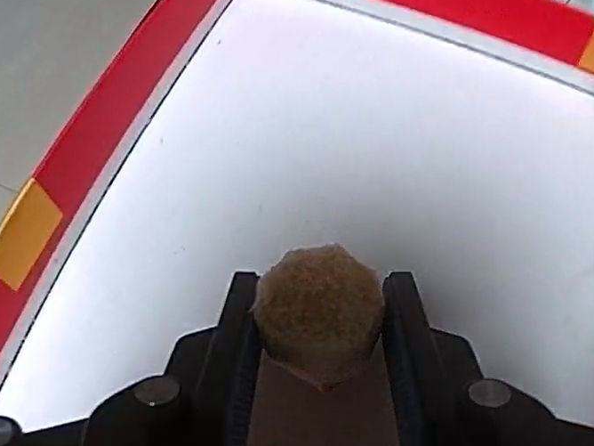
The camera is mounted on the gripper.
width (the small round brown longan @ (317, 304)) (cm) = 2.6
